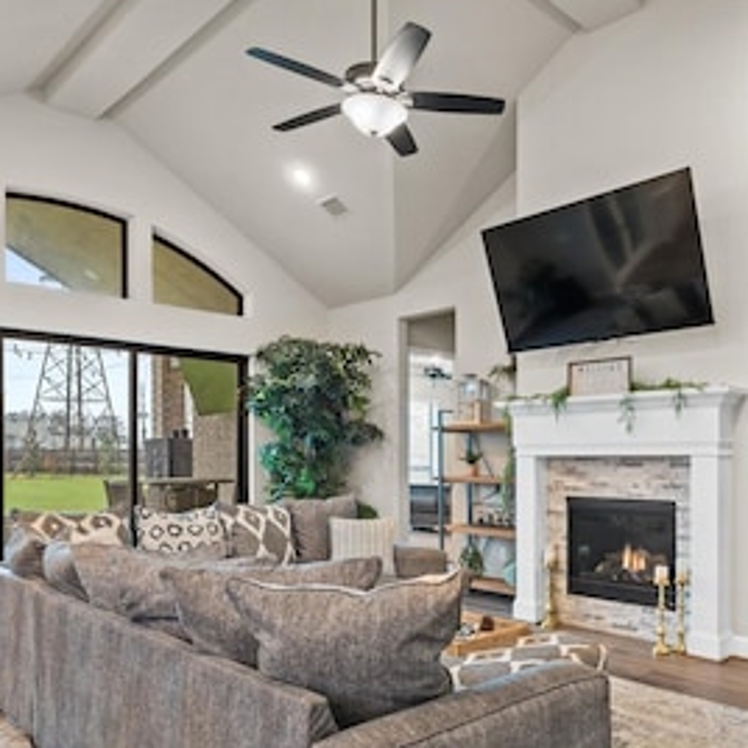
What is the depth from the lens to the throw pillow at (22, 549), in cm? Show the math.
Edges: (28, 529), (20, 577)
True size parallel to the image plane: about 20.4 cm
Size in pixels = sqrt((28 - 20)^2 + (577 - 529)^2) = 49 px
Focal length: about 770 px
Depth = focal length * true size / size in pixels = 770 * 20.4 / 49 = 320.6 cm
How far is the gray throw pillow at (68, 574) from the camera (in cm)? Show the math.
Edges: (61, 541), (77, 598)
True size parallel to the image plane: about 22.8 cm
Size in pixels = sqrt((77 - 61)^2 + (598 - 541)^2) = 59 px
Depth = focal length * true size / size in pixels = 770 * 22.8 / 59 = 297.6 cm
